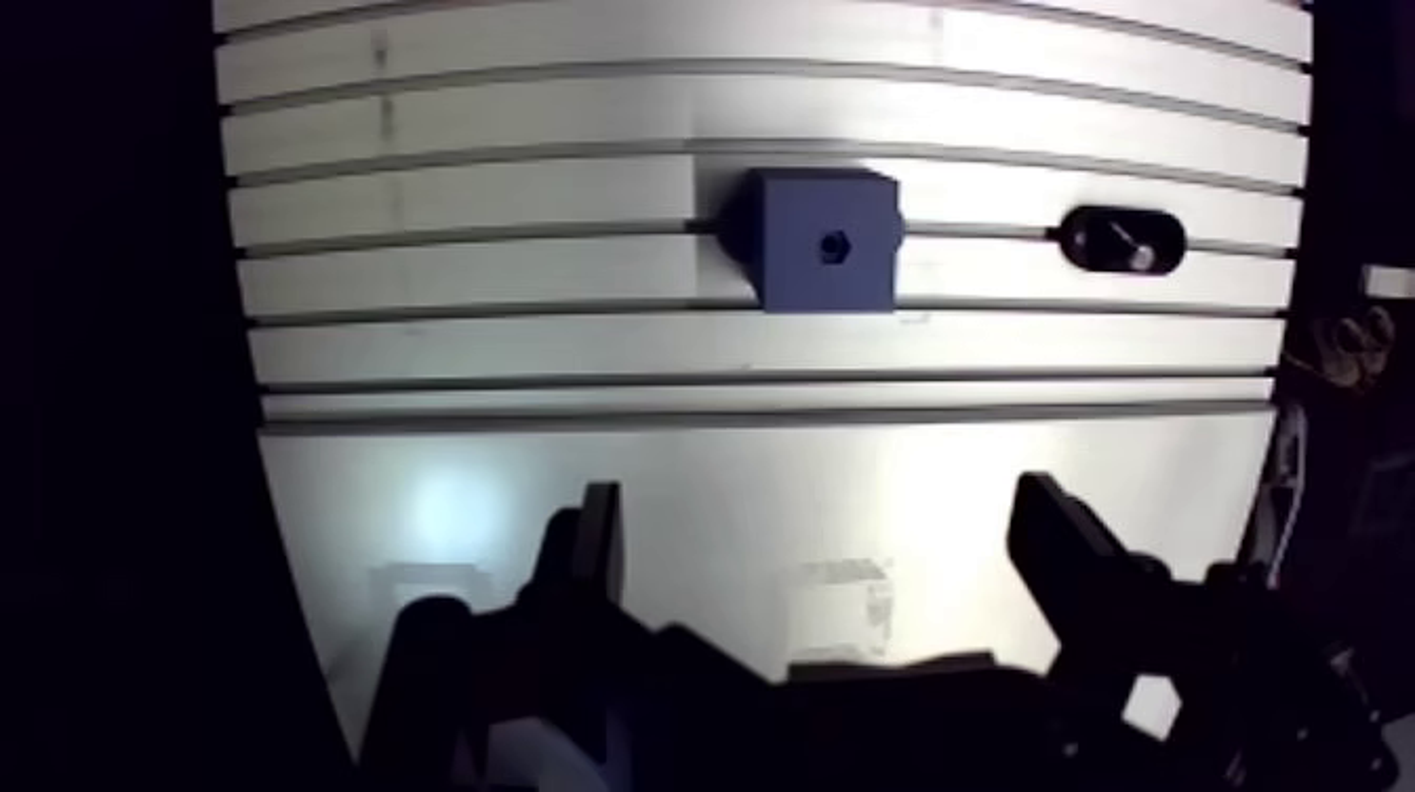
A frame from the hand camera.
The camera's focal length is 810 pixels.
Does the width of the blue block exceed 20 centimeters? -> no
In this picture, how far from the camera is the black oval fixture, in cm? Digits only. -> 47.4
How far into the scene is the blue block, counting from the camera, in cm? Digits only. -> 42.2
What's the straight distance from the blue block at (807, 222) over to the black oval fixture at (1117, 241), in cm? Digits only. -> 23.0
